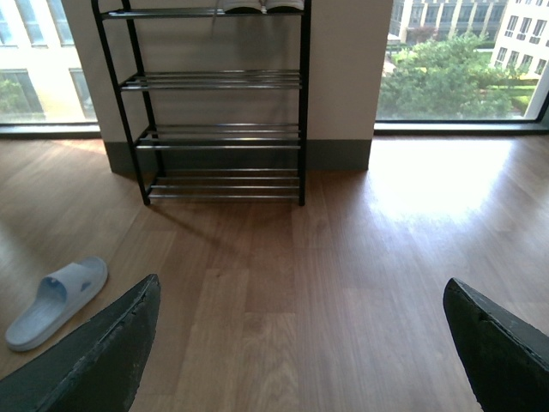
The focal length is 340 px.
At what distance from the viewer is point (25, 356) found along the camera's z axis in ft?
2.10

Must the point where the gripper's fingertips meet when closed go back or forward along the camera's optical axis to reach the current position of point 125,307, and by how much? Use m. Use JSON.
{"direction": "back", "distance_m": 0.020}

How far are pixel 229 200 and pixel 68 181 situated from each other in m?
0.61

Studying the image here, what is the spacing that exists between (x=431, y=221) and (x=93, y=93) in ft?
3.78

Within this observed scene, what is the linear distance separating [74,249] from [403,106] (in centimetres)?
138.1

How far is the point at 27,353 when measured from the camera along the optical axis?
64.7 centimetres

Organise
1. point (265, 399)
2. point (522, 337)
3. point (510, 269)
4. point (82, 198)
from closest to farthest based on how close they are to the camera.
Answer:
point (522, 337), point (265, 399), point (510, 269), point (82, 198)

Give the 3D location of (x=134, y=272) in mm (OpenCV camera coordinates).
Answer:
(-335, 149, 811)

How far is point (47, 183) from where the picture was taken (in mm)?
1204

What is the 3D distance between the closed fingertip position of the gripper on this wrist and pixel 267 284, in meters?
0.69

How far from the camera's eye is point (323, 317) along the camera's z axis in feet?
2.31

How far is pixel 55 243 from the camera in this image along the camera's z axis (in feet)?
2.99

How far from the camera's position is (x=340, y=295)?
2.464ft

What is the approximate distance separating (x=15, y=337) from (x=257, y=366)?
476mm

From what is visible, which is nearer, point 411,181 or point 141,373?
point 141,373

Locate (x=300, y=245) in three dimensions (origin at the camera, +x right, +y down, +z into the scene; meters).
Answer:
(0.067, 0.093, 0.891)

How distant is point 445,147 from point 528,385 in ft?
5.04

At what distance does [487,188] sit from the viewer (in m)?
1.15

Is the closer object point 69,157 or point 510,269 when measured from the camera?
point 510,269

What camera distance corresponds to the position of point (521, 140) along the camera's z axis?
1.48 meters

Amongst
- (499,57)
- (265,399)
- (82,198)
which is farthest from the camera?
(499,57)

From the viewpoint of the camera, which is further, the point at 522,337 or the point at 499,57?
the point at 499,57

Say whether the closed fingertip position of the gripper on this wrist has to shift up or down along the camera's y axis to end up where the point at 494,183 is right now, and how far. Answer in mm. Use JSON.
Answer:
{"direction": "up", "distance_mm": 116}

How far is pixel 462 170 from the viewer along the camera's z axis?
1.26m

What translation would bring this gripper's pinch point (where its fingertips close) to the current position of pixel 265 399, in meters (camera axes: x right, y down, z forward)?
(-0.023, 0.294, 0.467)

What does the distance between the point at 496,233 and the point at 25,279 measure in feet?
3.98

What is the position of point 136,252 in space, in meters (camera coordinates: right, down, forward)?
(-0.353, 0.109, 0.871)
